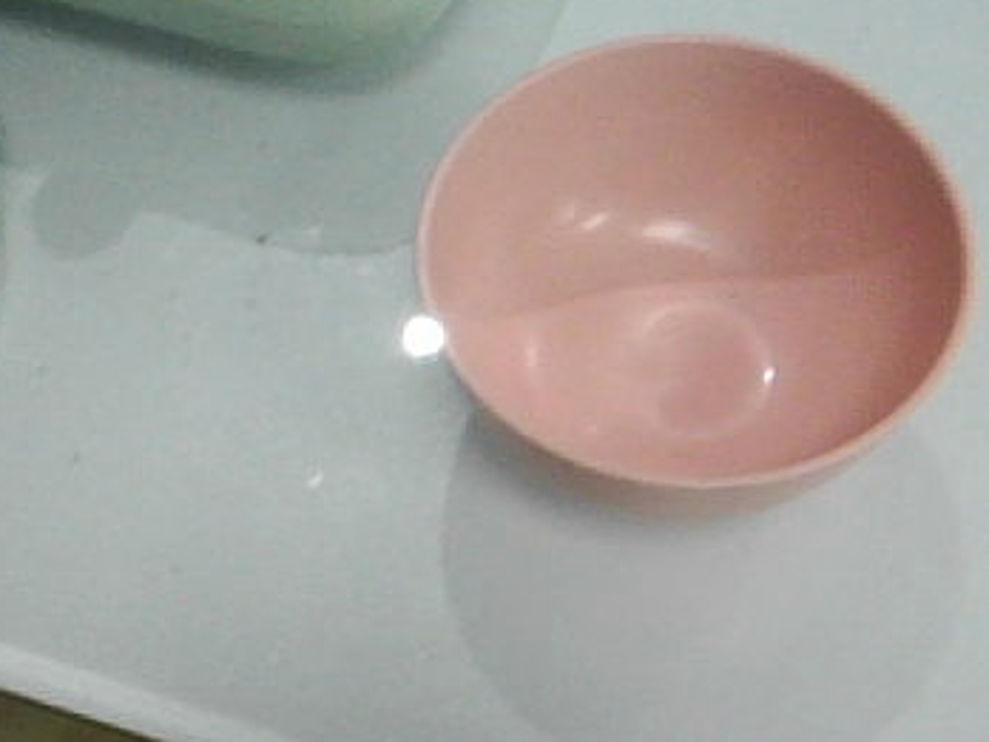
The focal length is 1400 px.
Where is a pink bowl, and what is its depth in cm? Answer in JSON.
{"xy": [692, 248], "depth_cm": 40.0}
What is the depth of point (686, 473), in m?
0.372
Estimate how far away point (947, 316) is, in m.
0.338
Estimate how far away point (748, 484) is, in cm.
31.1
